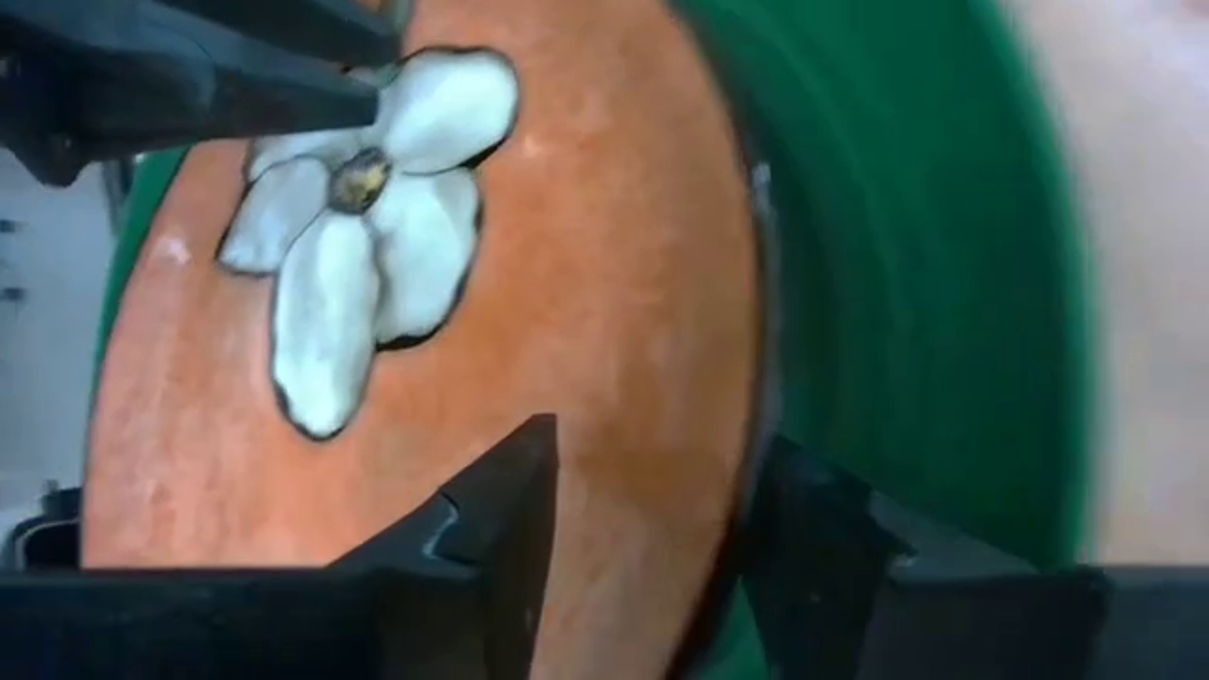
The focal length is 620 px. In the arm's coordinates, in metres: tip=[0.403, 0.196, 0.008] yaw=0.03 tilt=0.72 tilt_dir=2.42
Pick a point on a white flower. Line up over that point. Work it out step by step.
White flower: at (369, 218)
Spot straight below the gripper: (676, 437)
Error right in the image ≈ -0.091 m
Error up in the image ≈ 0.057 m
Image right, in the arm's axes = (cos(yaw), sin(yaw)) = (cos(0.03), sin(0.03)) = (1.000, 0.030)
Image up, in the arm's axes = (-sin(yaw), cos(yaw)) = (-0.030, 1.000)
Move = error right · image right + error up · image up = -0.091 · (1.000, 0.030) + 0.057 · (-0.030, 1.000) = (-0.093, 0.054) m
New position = tip + move = (0.403, 0.196) + (-0.093, 0.054) = (0.310, 0.250) m
Length of the move = √((-0.093)² + 0.054²) = 0.108 m
Already lined up (within 0.02 m)? 0.108 ≥ 0.02, so no
